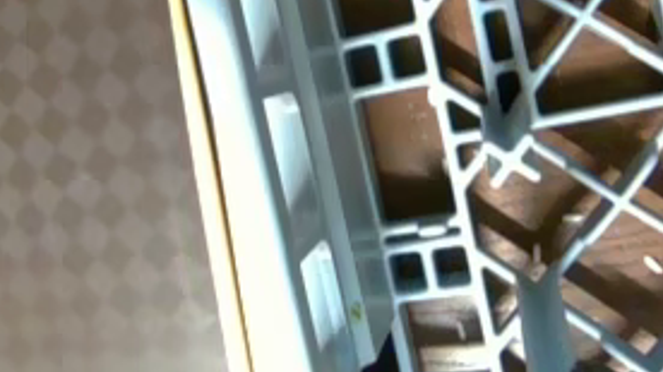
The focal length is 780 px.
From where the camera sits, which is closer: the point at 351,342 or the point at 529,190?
the point at 351,342

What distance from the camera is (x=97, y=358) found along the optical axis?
298 millimetres

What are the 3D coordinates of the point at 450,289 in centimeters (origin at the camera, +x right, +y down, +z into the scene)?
(3.6, 3.2, 25.3)

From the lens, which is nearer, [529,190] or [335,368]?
[335,368]

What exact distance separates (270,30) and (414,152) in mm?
80

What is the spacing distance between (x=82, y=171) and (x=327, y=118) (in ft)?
0.379

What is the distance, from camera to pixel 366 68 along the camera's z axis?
0.822ft

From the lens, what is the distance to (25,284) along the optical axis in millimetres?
299

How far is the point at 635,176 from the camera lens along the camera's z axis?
0.229 meters

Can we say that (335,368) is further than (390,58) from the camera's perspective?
No

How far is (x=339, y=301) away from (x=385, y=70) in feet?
0.248

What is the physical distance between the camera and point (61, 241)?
292 mm

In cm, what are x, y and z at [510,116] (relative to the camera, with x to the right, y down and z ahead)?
(5.1, -2.1, 23.7)

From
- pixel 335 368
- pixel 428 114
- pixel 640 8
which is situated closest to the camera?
pixel 335 368

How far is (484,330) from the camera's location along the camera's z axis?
0.875ft

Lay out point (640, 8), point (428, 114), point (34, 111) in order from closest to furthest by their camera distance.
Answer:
1. point (640, 8)
2. point (428, 114)
3. point (34, 111)

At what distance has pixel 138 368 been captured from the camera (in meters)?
0.295

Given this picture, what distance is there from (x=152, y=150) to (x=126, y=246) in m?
0.039

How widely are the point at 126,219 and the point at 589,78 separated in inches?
6.45

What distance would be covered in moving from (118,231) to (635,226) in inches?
6.85

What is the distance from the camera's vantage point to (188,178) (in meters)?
0.278

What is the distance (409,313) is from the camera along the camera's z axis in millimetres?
266

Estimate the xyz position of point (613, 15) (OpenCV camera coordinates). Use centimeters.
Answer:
(8.0, -4.9, 23.7)
